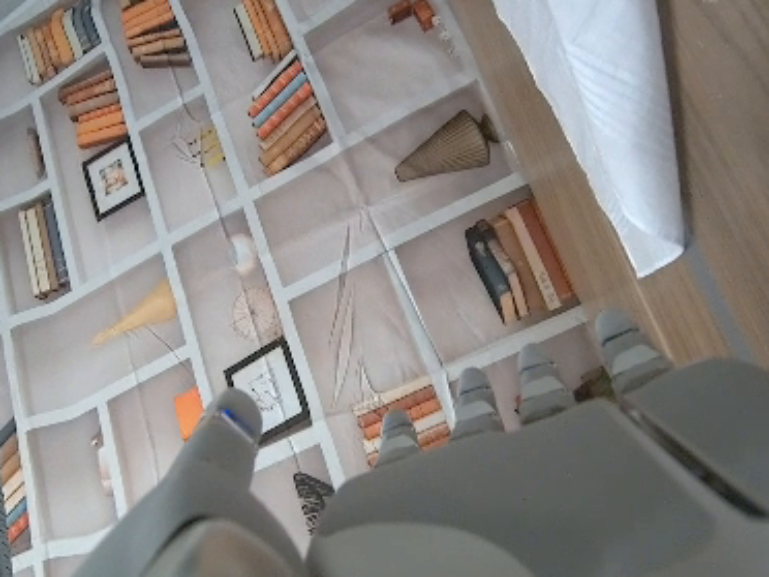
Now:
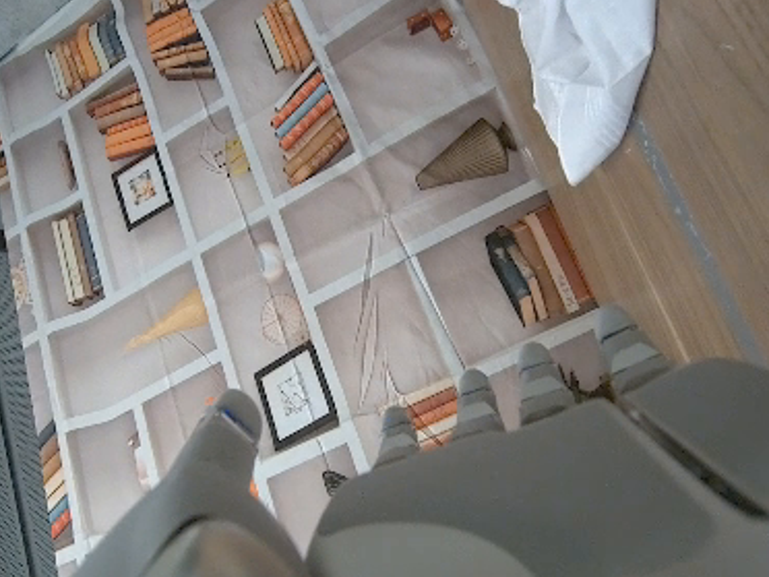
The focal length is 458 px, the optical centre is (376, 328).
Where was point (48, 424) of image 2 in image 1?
[8, 423]
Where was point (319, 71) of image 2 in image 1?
[298, 60]
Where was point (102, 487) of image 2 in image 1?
[63, 488]
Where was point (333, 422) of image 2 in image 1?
[306, 422]
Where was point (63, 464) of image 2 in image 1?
[22, 464]
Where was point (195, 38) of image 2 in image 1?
[172, 25]
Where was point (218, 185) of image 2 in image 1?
[191, 174]
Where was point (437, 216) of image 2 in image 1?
[416, 209]
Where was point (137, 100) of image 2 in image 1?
[110, 87]
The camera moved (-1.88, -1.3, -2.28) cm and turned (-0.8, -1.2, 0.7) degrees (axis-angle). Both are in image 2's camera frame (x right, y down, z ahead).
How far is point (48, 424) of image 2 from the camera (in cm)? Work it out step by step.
Match in image 1: (8, 423)
Lens distortion: small, but non-square pixels can throw off triangulation
Depth ~ 71.8 cm
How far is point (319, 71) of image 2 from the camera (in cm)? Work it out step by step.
Match in image 1: (298, 60)
Lens distortion: small, but non-square pixels can throw off triangulation
Depth ~ 68.2 cm
